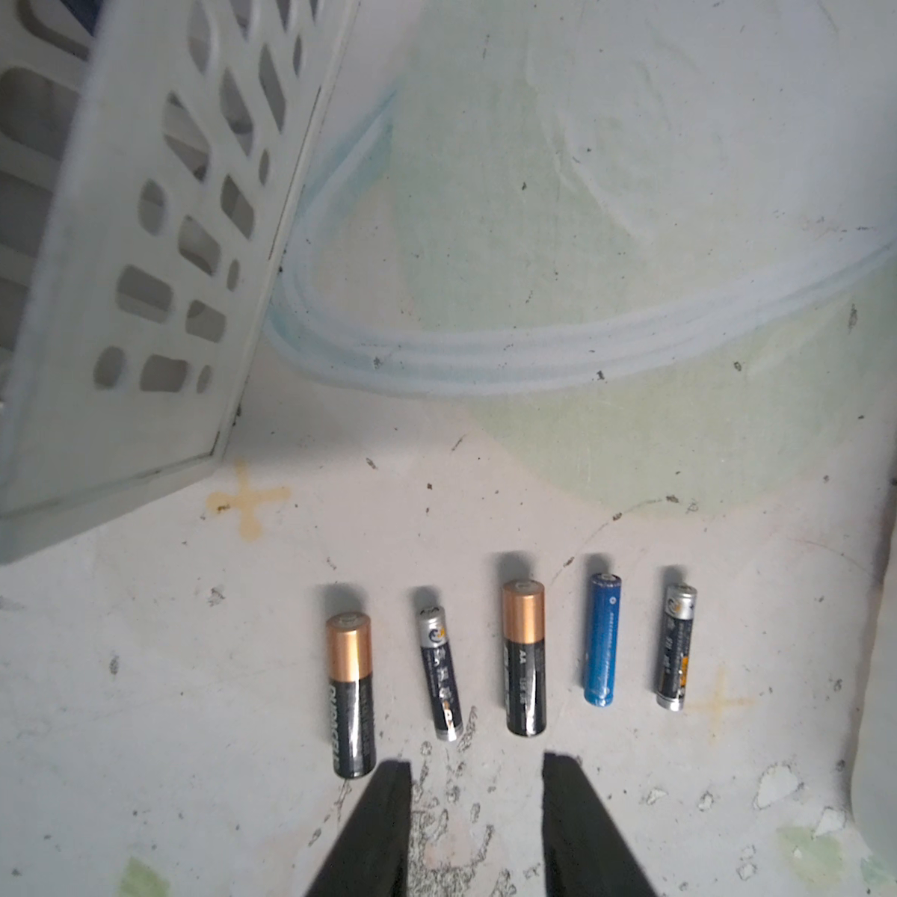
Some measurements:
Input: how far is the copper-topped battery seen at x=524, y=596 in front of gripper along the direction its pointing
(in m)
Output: approx. 0.065 m
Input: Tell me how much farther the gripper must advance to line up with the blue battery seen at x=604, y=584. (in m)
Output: approx. 0.072 m
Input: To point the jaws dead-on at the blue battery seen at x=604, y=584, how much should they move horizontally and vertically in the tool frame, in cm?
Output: right 4.2 cm, down 2.1 cm
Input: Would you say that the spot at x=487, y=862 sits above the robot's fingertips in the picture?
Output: no
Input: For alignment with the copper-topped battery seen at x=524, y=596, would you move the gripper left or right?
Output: right
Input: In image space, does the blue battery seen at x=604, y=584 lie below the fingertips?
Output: no
